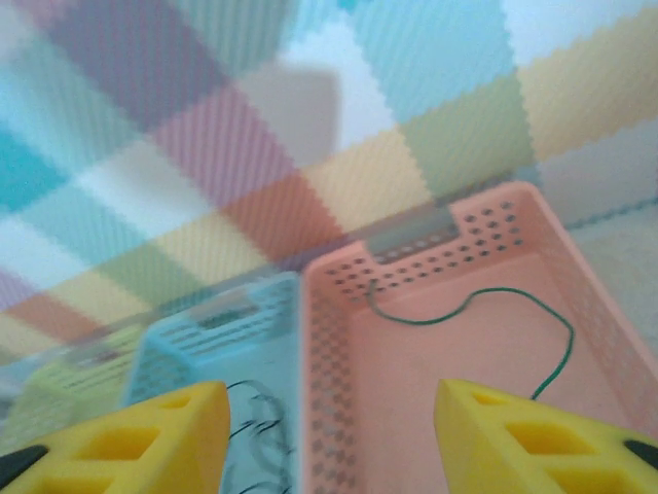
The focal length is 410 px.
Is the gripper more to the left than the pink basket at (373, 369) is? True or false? True.
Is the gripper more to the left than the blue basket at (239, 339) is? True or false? False.
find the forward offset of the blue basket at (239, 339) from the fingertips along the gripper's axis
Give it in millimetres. 298 millimetres.
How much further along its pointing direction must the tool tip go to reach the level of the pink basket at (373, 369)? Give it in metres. 0.218 metres.
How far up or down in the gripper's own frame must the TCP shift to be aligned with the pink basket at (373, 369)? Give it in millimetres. Down 193 millimetres.
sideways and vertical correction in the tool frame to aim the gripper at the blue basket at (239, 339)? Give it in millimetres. Left 100 millimetres and down 222 millimetres.
